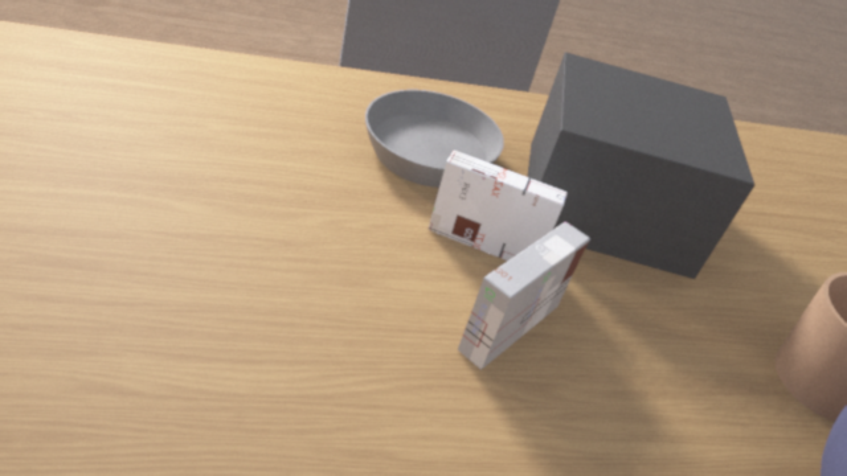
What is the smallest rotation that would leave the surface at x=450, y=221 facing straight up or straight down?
90 deg
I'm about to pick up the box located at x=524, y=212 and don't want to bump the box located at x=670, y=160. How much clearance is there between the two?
0.9 in
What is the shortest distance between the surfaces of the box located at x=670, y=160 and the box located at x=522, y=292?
2.6 in
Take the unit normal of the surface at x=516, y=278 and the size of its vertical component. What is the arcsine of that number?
90 deg
